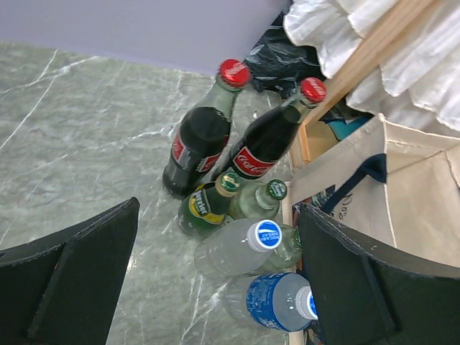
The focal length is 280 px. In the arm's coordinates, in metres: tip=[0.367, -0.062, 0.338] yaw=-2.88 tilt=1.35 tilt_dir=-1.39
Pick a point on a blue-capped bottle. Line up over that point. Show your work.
Blue-capped bottle: at (235, 251)
Spot straight below the gripper: (154, 274)
Gap right in the picture ≈ 0.069 m
Gap up in the picture ≈ 0.010 m
Picture right, in the arm's axes = (cos(yaw), sin(yaw)) = (cos(-2.88), sin(-2.88)) = (-0.966, -0.259)
Picture up, in the arm's axes = (-sin(yaw), cos(yaw)) = (0.259, -0.966)
Move = gap right · picture right + gap up · picture up = 0.069 · (-0.966, -0.259) + 0.010 · (0.259, -0.966) = (-0.064, -0.028) m
Target = tip + move = (0.367, -0.062) + (-0.064, -0.028) = (0.303, -0.090) m
Length of the move = √((-0.064)² + (-0.028)²) = 0.070 m
Lined up before moving (within 0.02 m)? 0.070 ≥ 0.02, so no
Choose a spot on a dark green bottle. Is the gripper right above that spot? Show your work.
Dark green bottle: at (203, 210)
Spot straight below the gripper: (154, 274)
Gap right in the picture ≈ 0.041 m
Gap up in the picture ≈ 0.068 m
Picture right, in the arm's axes = (cos(yaw), sin(yaw)) = (cos(-2.88), sin(-2.88)) = (-0.966, -0.259)
Picture up, in the arm's axes = (-sin(yaw), cos(yaw)) = (0.259, -0.966)
Move = gap right · picture right + gap up · picture up = 0.041 · (-0.966, -0.259) + 0.068 · (0.259, -0.966) = (-0.022, -0.076) m
Target = tip + move = (0.367, -0.062) + (-0.022, -0.076) = (0.345, -0.138) m
Length of the move = √((-0.022)² + (-0.076)²) = 0.079 m
Lined up (within 0.02 m)? 0.079 ≥ 0.02, so no
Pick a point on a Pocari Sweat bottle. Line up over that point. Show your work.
Pocari Sweat bottle: at (277, 301)
Spot straight below the gripper: (154, 274)
Gap right in the picture ≈ 0.117 m
Gap up in the picture ≈ -0.039 m
Picture right, in the arm's axes = (cos(yaw), sin(yaw)) = (cos(-2.88), sin(-2.88)) = (-0.966, -0.259)
Picture up, in the arm's axes = (-sin(yaw), cos(yaw)) = (0.259, -0.966)
Move = gap right · picture right + gap up · picture up = 0.117 · (-0.966, -0.259) + (-0.039) · (0.259, -0.966) = (-0.123, 0.007) m
Target = tip + move = (0.367, -0.062) + (-0.123, 0.007) = (0.244, -0.055) m
Length of the move = √((-0.123)² + 0.007²) = 0.123 m
Lined up before moving (within 0.02 m)? 0.123 ≥ 0.02, so no
